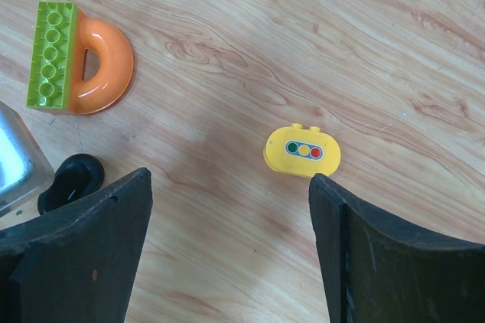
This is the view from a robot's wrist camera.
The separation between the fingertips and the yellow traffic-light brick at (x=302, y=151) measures 13.8 centimeters.
